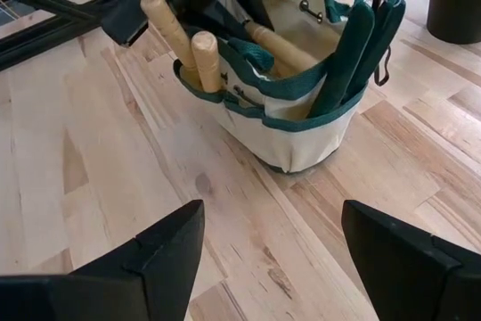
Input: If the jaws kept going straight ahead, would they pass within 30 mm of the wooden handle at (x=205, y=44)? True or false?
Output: false
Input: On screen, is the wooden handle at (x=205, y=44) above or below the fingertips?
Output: above
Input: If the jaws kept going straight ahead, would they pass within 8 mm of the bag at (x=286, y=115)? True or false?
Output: false
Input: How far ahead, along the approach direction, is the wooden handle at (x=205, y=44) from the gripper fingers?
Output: 10.9 cm
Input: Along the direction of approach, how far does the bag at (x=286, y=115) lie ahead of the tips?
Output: 12.5 cm
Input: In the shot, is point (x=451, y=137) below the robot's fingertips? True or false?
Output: false
